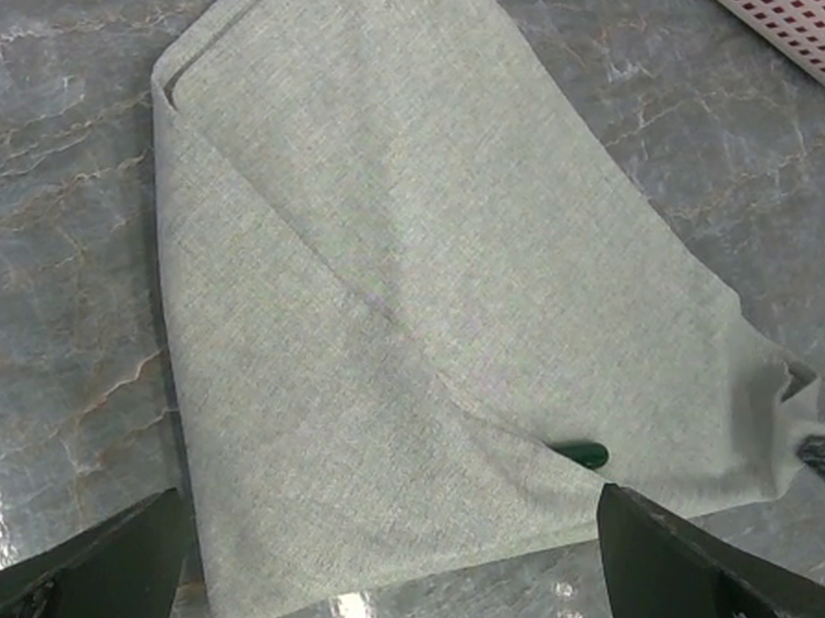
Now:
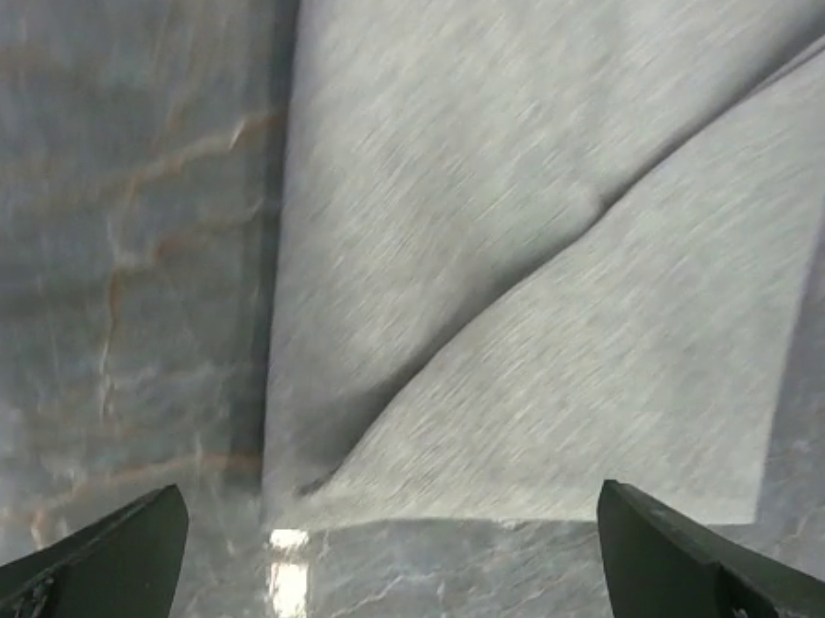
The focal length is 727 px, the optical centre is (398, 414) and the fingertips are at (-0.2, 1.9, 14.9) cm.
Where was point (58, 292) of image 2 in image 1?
[42, 502]
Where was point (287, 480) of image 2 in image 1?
[228, 587]
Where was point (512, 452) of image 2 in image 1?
[410, 524]
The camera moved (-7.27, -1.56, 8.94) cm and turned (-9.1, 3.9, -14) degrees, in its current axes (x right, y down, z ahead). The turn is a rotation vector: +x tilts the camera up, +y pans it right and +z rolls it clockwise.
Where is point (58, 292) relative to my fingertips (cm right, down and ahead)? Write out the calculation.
Same point in image 1: (42, 502)
Lens distortion: small
Corrected for the turn = (42, 502) rotated by (9.1, -3.9, 14) degrees = (-19, 290)
Disparity in x = -19 − 58 = -77 px
Pixels from centre = -19 − 398 = -417 px
Depth = (focal length × move right − pixels from centre × move ahead) / disparity = (727 × (-7.27) − (-417) × 8.94) / (-77) = (-5285.29 − (-3727.98)) / (-77) = -1557.31 / (-77) = 20.2 cm
Right of the camera = (x − centre x) × depth / focal length = (58 − 398) × 20.2 / 727 = -9.4 cm
Down from the camera = (y − centre y) × depth / focal length = (292 − 414) × 20.2 / 727 = -3.4 cm
From the fingertips = (right, down, depth) − fingertips = (-9.4, -3.4, 20.2) − (-0.2, 1.9, 14.9) = (-9.2, -5.3, 5.3) cm
Between the fingers? no
